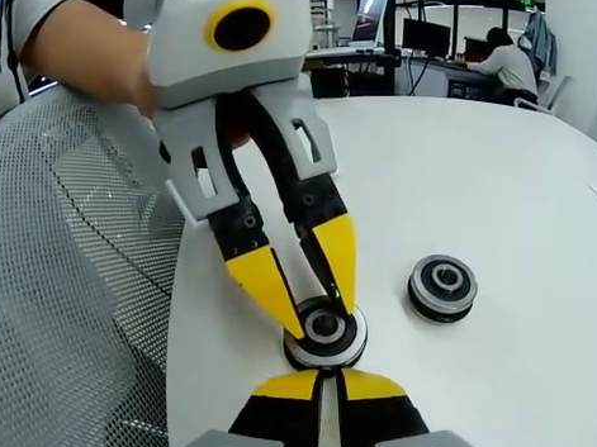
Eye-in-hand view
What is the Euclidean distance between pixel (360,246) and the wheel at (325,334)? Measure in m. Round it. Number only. 0.09
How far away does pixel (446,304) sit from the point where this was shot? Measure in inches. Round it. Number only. 5
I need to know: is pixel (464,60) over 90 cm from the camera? yes
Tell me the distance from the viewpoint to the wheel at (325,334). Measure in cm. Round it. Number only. 12
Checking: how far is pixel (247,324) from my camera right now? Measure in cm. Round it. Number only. 15
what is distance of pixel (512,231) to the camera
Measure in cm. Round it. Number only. 18
